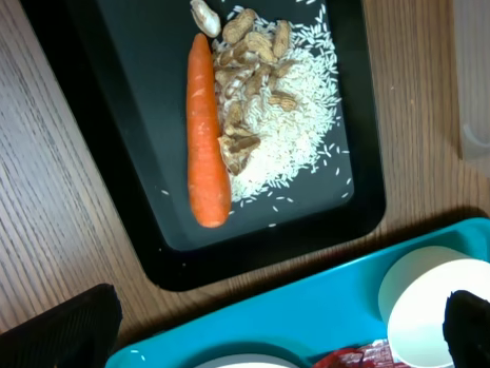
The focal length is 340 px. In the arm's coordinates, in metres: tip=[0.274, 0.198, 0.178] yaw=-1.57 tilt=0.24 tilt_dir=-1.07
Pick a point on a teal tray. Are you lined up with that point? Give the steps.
Teal tray: pixel (314, 317)
Where the gripper would land: (234, 155)
Error right in the picture: about 0.075 m
Error up in the picture: about -0.177 m
Picture right, in the arm's axes = (cos(yaw), sin(yaw)) = (cos(-1.57), sin(-1.57)) = (0.001, -1.000)
Picture up, in the arm's axes = (-sin(yaw), cos(yaw)) = (1.000, 0.001)
Move = error right * picture right + error up * picture up = 0.075 * (0.001, -1.000) + (-0.177) * (1.000, 0.001) = (-0.177, -0.075) m
Goal = tip + move = (0.274, 0.198) + (-0.177, -0.075) = (0.097, 0.123) m
Distance to move = sqrt((-0.177)^2 + (-0.075)^2) = 0.192 m
Lined up (within 0.02 m)? 0.192 >= 0.02, so no
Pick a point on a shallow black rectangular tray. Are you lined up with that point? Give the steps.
Shallow black rectangular tray: pixel (115, 35)
Where the gripper would land: (234, 155)
Error right in the picture: about -0.074 m
Error up in the picture: about 0.080 m
Picture right, in the arm's axes = (cos(yaw), sin(yaw)) = (cos(-1.57), sin(-1.57)) = (0.001, -1.000)
Picture up, in the arm's axes = (-sin(yaw), cos(yaw)) = (1.000, 0.001)
Move = error right * picture right + error up * picture up = -0.074 * (0.001, -1.000) + 0.080 * (1.000, 0.001) = (0.080, 0.074) m
Goal = tip + move = (0.274, 0.198) + (0.080, 0.074) = (0.354, 0.272) m
Distance to move = sqrt(0.080^2 + 0.074^2) = 0.109 m
Lined up (within 0.02 m)? 0.109 >= 0.02, so no
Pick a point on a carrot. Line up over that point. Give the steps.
Carrot: pixel (209, 177)
Where the gripper would land: (234, 155)
Error right in the picture: about -0.018 m
Error up in the picture: about -0.014 m
Picture right, in the arm's axes = (cos(yaw), sin(yaw)) = (cos(-1.57), sin(-1.57)) = (0.001, -1.000)
Picture up, in the arm's axes = (-sin(yaw), cos(yaw)) = (1.000, 0.001)
Move = error right * picture right + error up * picture up = -0.018 * (0.001, -1.000) + (-0.014) * (1.000, 0.001) = (-0.014, 0.018) m
Goal = tip + move = (0.274, 0.198) + (-0.014, 0.018) = (0.260, 0.216) m
Distance to move = sqrt((-0.014)^2 + 0.018^2) = 0.023 m
Lined up before moving (within 0.02 m)? 0.023 >= 0.02, so no
